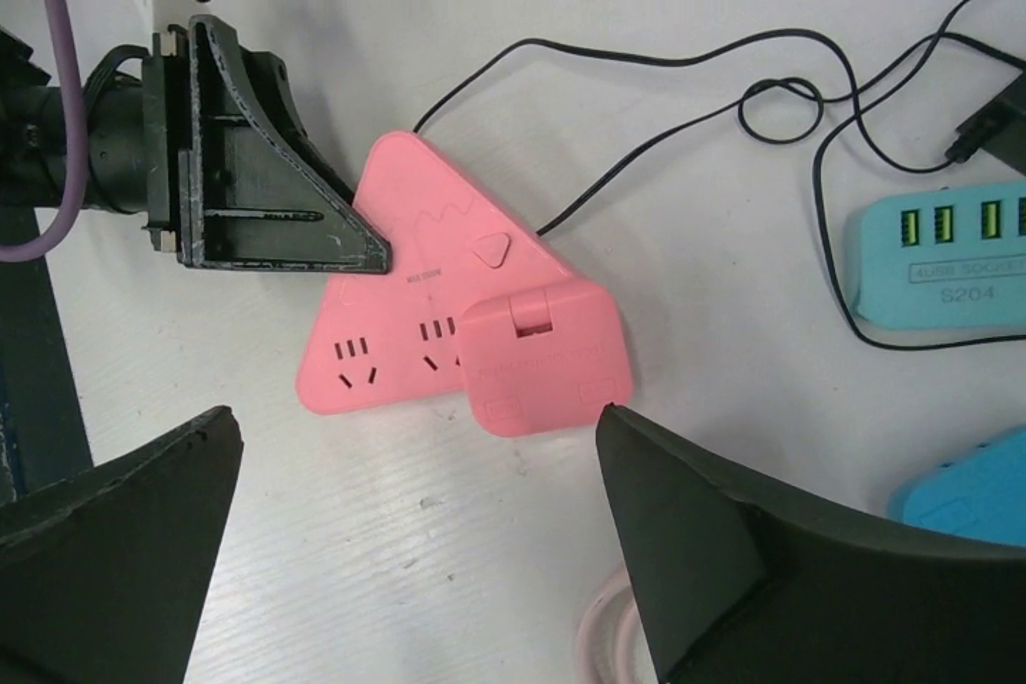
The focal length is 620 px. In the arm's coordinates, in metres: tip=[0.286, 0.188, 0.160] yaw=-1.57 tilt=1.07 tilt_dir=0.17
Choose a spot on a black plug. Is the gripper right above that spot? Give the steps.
Black plug: at (992, 131)
Where the gripper would land: (506, 432)
Offset right in the image ≈ 0.186 m
Offset up in the image ≈ 0.111 m
Image right, in the arm's axes = (cos(yaw), sin(yaw)) = (cos(-1.57), sin(-1.57)) = (0.001, -1.000)
Image up, in the arm's axes = (-sin(yaw), cos(yaw)) = (1.000, 0.001)
Move = offset right × image right + offset up × image up = 0.186 × (0.001, -1.000) + 0.111 × (1.000, 0.001) = (0.111, -0.186) m
Goal = tip + move = (0.286, 0.188) + (0.111, -0.186) = (0.397, 0.002) m
Length of the move = √(0.111² + (-0.186)²) = 0.217 m
Lined up (within 0.02 m)? 0.217 ≥ 0.02, so no
